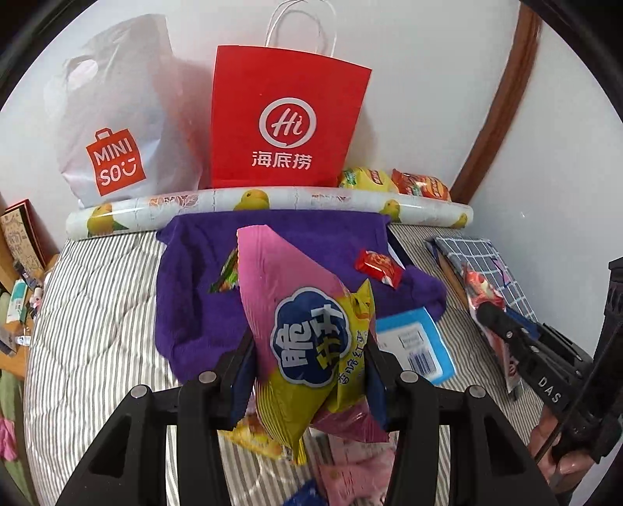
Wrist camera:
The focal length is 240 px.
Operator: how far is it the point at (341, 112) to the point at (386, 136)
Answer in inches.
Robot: About 8.6 inches apart.
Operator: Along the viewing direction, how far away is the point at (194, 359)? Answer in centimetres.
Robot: Estimated at 18.2 centimetres.
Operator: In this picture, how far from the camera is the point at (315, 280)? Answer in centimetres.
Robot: 9.5 centimetres or so.
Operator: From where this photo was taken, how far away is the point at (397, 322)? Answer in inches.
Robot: The depth is 8.9 inches.
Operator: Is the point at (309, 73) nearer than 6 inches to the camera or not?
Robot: No
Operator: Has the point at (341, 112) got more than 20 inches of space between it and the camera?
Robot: No
